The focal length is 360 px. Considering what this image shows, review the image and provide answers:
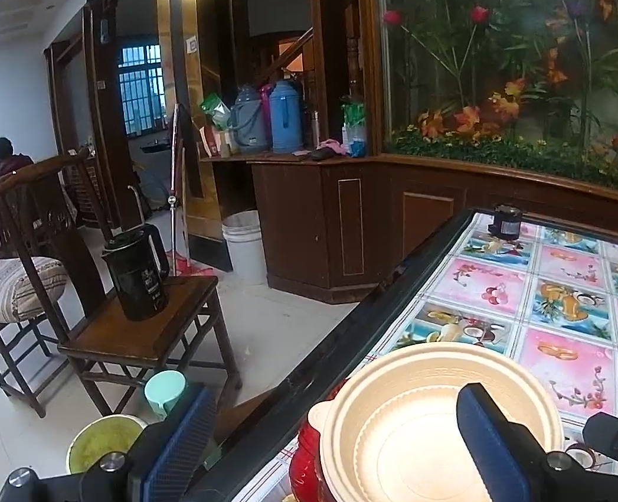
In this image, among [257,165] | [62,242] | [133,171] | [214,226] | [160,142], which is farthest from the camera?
[160,142]

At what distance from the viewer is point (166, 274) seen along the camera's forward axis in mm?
1071

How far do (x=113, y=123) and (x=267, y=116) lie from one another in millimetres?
2275

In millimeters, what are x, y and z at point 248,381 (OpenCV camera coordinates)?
(-238, 497, 1331)

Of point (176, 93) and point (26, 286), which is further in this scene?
point (176, 93)

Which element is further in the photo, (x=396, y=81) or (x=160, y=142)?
(x=160, y=142)

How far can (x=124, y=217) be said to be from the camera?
3.316 metres

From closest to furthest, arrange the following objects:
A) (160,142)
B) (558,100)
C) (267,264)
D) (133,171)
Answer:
(558,100)
(267,264)
(133,171)
(160,142)

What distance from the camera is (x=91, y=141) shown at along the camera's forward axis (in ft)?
11.105

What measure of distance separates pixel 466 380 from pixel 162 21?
2455 mm

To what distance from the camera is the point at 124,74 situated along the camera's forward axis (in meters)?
3.594

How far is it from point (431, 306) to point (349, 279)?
1.293m

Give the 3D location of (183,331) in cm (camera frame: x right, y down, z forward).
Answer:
(-33.5, 20.6, 90.7)

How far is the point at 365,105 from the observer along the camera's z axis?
1445mm

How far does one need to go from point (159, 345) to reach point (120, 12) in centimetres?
364.9

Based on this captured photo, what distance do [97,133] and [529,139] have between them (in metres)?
3.512

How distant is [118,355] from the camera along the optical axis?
0.806 metres

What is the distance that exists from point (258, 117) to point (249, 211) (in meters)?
0.566

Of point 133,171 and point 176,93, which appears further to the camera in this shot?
point 133,171

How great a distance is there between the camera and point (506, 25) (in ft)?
3.373

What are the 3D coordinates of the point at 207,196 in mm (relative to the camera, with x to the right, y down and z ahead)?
(-606, -332, 2104)

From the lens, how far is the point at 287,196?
5.496 feet

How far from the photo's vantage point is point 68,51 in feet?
10.185
